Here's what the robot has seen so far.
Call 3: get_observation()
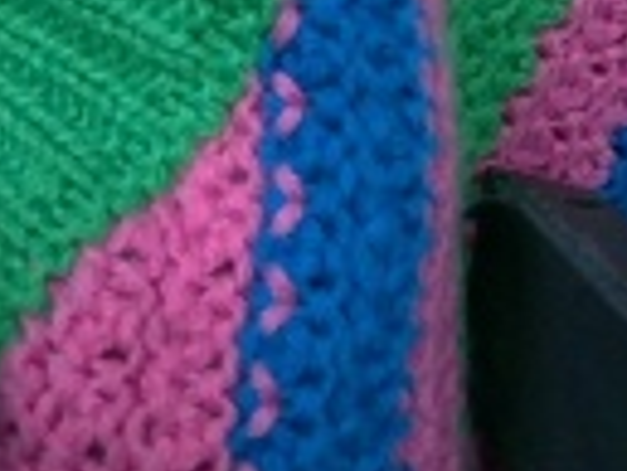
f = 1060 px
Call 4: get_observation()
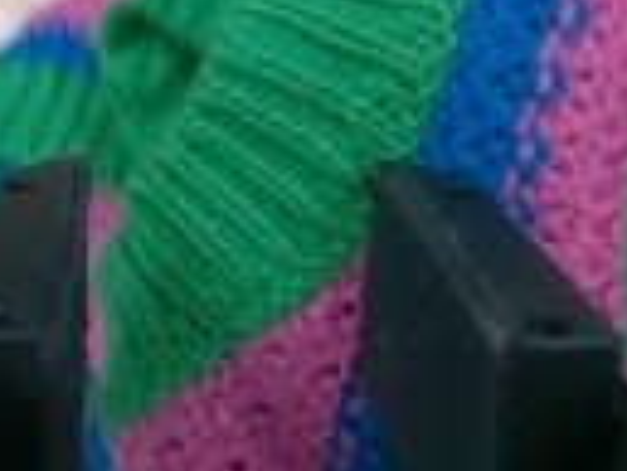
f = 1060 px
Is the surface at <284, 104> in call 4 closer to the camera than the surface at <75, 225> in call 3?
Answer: No
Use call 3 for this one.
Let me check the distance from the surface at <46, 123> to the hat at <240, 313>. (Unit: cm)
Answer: 2.2 centimetres
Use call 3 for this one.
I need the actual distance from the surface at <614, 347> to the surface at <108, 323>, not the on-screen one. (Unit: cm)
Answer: 3.4 centimetres
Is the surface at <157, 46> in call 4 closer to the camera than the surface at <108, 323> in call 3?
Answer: No
